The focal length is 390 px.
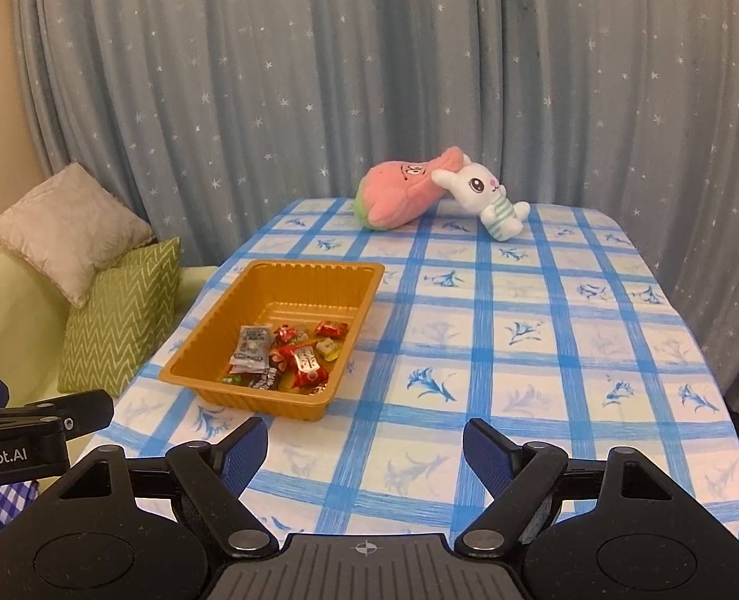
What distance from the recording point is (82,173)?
1099 mm

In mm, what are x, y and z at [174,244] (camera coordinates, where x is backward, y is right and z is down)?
(-1105, -589, -177)

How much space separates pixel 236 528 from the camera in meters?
0.06

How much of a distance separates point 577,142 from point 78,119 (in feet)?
5.12

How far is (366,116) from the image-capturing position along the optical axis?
36.83 inches

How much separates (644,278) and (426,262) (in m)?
0.40

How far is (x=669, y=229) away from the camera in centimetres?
85.4

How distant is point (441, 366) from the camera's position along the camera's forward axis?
1.588 ft

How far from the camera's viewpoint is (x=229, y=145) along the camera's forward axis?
3.391 ft

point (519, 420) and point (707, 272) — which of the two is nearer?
point (519, 420)

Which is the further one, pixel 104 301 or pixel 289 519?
pixel 104 301

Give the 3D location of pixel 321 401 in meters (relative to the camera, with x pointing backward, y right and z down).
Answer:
(-0.365, -0.045, 0.094)

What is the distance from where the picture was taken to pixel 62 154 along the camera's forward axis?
3.581ft

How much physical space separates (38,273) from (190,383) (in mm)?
997

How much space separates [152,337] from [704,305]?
1698 millimetres

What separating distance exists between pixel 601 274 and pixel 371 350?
43.3 centimetres

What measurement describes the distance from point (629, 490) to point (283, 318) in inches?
21.92

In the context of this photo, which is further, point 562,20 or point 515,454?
point 562,20

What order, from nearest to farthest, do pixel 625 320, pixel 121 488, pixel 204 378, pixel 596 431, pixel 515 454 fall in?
pixel 121 488, pixel 515 454, pixel 596 431, pixel 204 378, pixel 625 320

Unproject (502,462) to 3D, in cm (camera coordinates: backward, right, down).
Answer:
(-9.4, 3.5, 4.2)

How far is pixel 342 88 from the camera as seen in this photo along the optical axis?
2.935 feet

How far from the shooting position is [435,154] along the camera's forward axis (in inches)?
39.37

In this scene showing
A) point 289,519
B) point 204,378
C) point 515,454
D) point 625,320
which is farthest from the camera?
point 625,320
